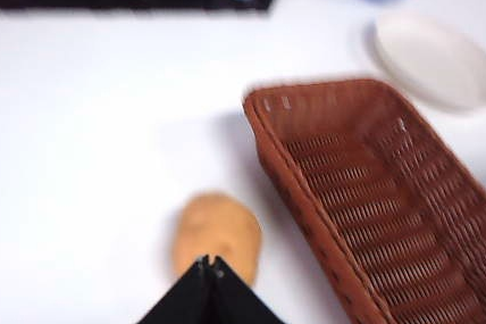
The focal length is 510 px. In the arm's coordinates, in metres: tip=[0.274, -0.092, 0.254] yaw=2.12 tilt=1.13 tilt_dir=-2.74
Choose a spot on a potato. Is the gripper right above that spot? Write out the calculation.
Potato: pixel (218, 231)
Where the gripper would land: below the picture
Gap right in the picture ≈ 0.055 m
Gap up in the picture ≈ 0.138 m
Picture right, in the arm's axes = (cos(yaw), sin(yaw)) = (cos(2.12), sin(2.12)) = (-0.522, 0.853)
Picture up, in the arm's axes = (-sin(yaw), cos(yaw)) = (-0.853, -0.522)
Move = gap right × picture right + gap up × picture up = 0.055 × (-0.522, 0.853) + 0.138 × (-0.853, -0.522) = (-0.146, -0.025) m
Goal = tip + move = (0.274, -0.092) + (-0.146, -0.025) = (0.128, -0.117) m
Length of the move = √((-0.146)² + (-0.025)²) = 0.148 m
Lined up (within 0.02 m)? 0.148 ≥ 0.02, so no
